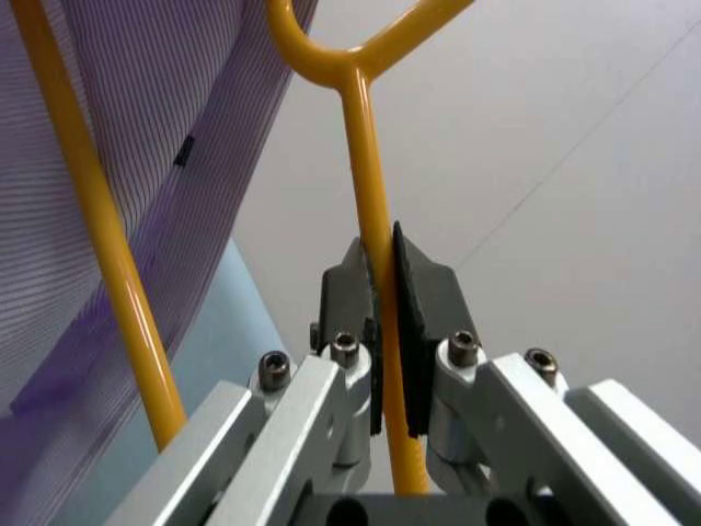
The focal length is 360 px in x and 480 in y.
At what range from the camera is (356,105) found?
5.17 inches

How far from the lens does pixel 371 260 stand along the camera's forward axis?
12.4 cm

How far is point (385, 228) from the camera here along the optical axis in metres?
0.125

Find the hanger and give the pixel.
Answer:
[367, 166]

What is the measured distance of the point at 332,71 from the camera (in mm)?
135

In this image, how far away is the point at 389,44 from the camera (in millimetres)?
134
